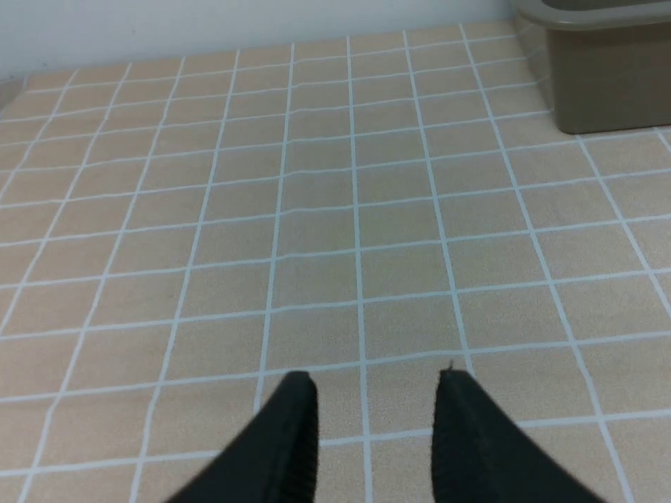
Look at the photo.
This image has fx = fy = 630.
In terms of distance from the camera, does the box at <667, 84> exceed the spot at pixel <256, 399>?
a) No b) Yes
b) Yes
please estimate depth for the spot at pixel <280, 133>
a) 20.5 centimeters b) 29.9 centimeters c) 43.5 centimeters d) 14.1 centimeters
c) 43.5 centimeters
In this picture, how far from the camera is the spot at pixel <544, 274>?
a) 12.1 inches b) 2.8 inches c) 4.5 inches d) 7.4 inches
a) 12.1 inches
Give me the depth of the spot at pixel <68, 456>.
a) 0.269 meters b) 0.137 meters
a) 0.269 meters
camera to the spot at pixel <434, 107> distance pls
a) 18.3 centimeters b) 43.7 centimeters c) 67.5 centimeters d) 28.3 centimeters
b) 43.7 centimeters
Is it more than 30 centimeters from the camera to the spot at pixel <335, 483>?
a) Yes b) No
b) No
